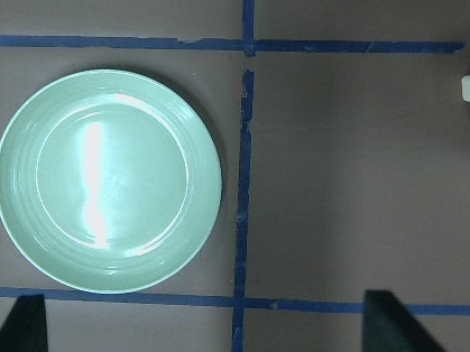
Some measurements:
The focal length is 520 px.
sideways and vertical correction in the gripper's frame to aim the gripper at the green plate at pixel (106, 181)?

left 0.065m; down 0.038m

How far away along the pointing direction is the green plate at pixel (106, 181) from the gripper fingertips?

0.323m

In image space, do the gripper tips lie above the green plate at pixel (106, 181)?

no

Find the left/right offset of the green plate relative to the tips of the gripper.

left 0.065m

